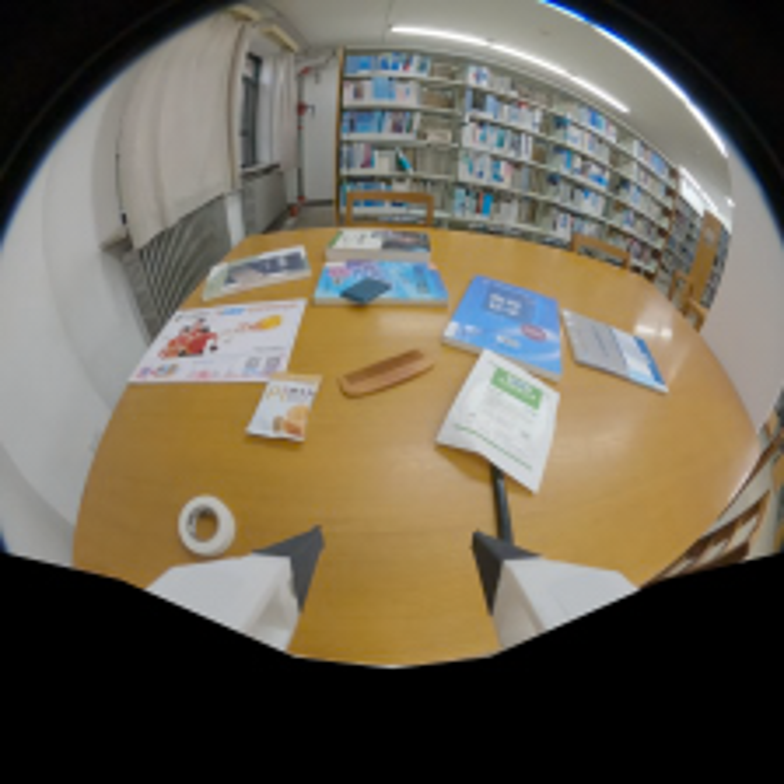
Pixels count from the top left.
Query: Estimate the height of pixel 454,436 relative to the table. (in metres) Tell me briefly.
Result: Its height is 0.017 m.
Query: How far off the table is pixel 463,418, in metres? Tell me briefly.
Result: Its height is 0.021 m.
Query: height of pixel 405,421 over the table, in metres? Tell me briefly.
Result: Its height is 0.000 m.
